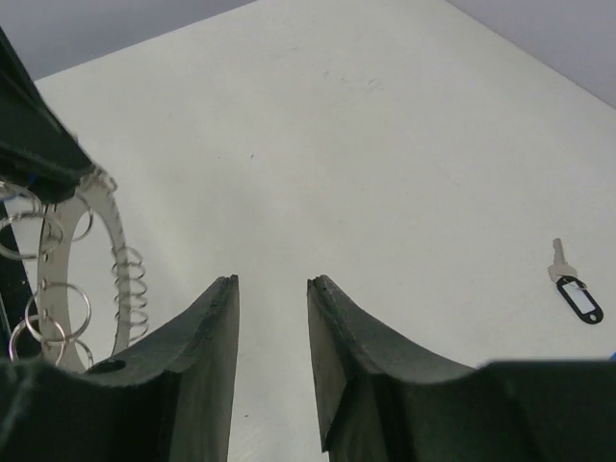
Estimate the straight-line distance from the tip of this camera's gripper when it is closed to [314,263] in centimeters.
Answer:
27.3

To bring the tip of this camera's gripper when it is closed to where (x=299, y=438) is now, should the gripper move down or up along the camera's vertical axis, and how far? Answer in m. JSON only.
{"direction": "down", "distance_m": 0.149}

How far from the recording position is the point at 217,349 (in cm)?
9.3

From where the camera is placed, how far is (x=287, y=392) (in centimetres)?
35.3

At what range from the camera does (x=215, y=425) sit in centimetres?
9.2

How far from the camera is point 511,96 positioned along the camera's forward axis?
0.561 metres

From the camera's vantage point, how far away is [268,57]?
1.958ft

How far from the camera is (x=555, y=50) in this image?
22.81 inches

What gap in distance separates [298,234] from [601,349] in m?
0.293

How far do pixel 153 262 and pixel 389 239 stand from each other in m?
0.244

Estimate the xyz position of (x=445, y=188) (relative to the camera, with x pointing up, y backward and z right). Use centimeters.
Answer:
(4.8, -47.7, 15.2)

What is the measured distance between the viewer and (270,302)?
0.396 meters

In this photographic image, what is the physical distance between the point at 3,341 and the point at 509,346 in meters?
0.464

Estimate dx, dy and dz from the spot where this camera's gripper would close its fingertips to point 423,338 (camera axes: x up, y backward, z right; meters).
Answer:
(-0.078, -0.235, 0.116)

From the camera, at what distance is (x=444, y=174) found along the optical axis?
1.597ft

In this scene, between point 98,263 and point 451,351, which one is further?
point 98,263

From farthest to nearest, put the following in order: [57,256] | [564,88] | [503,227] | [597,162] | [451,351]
[564,88], [597,162], [503,227], [451,351], [57,256]

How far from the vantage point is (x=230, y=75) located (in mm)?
572

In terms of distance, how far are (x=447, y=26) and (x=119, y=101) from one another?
1.611 ft

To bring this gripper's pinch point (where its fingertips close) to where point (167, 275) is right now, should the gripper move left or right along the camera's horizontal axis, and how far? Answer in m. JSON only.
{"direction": "left", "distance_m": 0.128}

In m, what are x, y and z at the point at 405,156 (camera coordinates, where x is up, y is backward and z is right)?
(0.088, -0.501, 0.114)

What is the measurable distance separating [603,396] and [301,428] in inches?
13.42

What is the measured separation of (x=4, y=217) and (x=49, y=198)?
384mm

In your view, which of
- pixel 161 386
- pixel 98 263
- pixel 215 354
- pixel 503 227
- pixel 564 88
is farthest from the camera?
pixel 564 88

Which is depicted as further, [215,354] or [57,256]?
[57,256]

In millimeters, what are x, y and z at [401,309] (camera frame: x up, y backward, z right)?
(-74, -398, 87)

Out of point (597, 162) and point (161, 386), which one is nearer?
point (161, 386)
